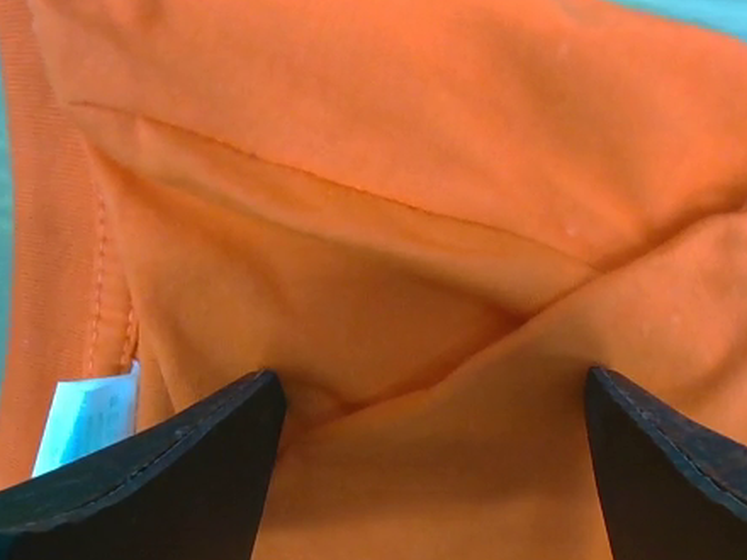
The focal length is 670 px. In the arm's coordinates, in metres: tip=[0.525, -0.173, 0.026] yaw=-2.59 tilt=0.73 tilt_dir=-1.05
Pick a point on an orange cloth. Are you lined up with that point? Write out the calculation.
Orange cloth: at (335, 148)
Where the gripper would land, going straight down: (432, 382)
Gap right in the picture ≈ -0.019 m
Gap up in the picture ≈ 0.051 m
Picture right, in the arm's axes = (cos(yaw), sin(yaw)) = (cos(-2.59), sin(-2.59)) = (-0.852, -0.524)
Picture up, in the arm's axes = (-sin(yaw), cos(yaw)) = (0.524, -0.852)
Move = gap right × picture right + gap up × picture up = -0.019 × (-0.852, -0.524) + 0.051 × (0.524, -0.852) = (0.043, -0.033) m
Goal = tip + move = (0.525, -0.173) + (0.043, -0.033) = (0.568, -0.206) m
Length of the move = √(0.043² + (-0.033)²) = 0.054 m
Lined up (within 0.02 m)? 0.054 ≥ 0.02, so no
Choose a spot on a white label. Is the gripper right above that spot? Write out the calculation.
White label: at (92, 411)
Where the gripper would land, going straight down: (432, 382)
Gap right in the picture ≈ -0.073 m
Gap up in the picture ≈ -0.004 m
Picture right, in the arm's axes = (cos(yaw), sin(yaw)) = (cos(-2.59), sin(-2.59)) = (-0.852, -0.524)
Picture up, in the arm's axes = (-sin(yaw), cos(yaw)) = (0.524, -0.852)
Move = gap right × picture right + gap up × picture up = -0.073 × (-0.852, -0.524) + (-0.004) × (0.524, -0.852) = (0.060, 0.042) m
Goal = tip + move = (0.525, -0.173) + (0.060, 0.042) = (0.585, -0.131) m
Length of the move = √(0.060² + 0.042²) = 0.073 m
Lined up (within 0.02 m)? 0.073 ≥ 0.02, so no
